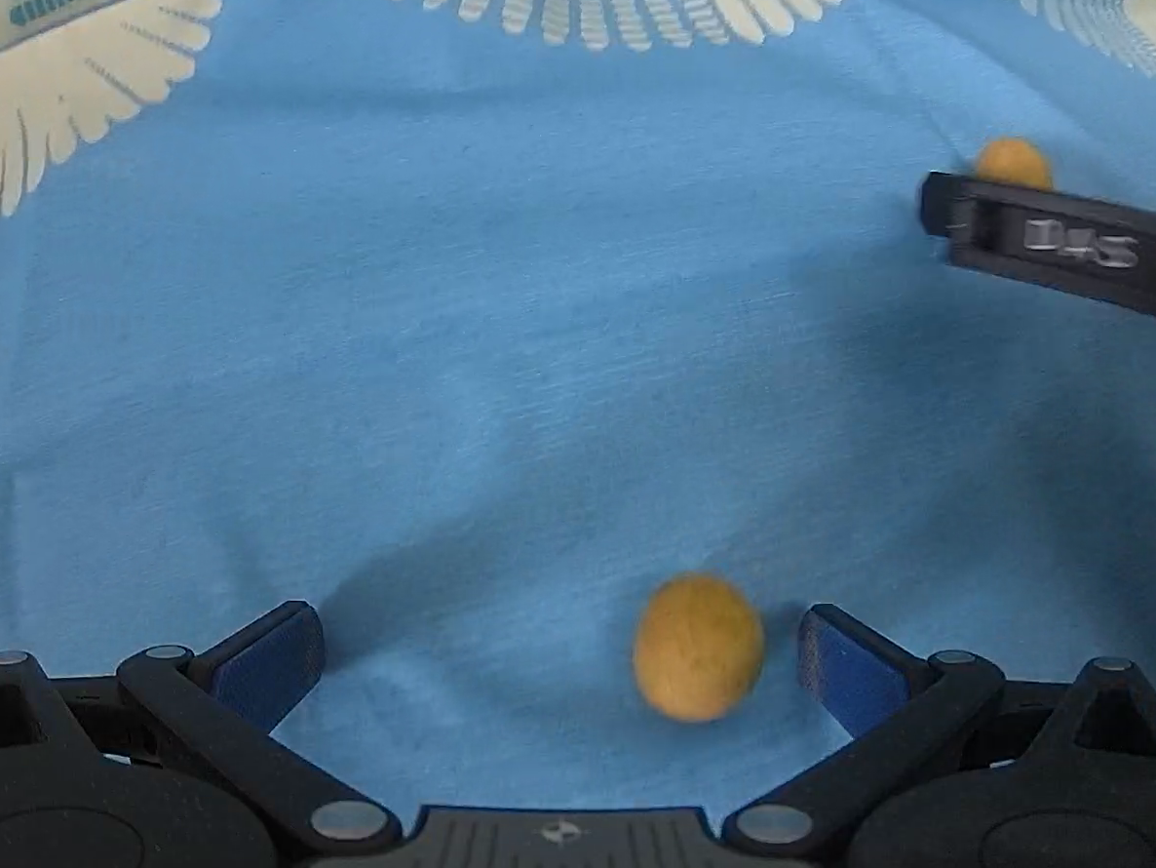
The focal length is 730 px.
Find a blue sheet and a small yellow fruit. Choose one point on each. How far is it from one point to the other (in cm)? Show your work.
Blue sheet: pixel (514, 291), depth: about 17.7 cm
Small yellow fruit: pixel (697, 638), depth: about 12.5 cm
Difference in the image plane: about 8.1 cm
Depth difference = 17.7 - 12.5 = 5.2 cm
Straight-line distance = sqrt(difference in the image plane^2 + depth difference^2) = sqrt(8.1^2 + 5.2^2) = 9.6 cm
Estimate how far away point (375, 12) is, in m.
0.22
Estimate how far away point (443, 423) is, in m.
0.16
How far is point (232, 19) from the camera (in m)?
0.22
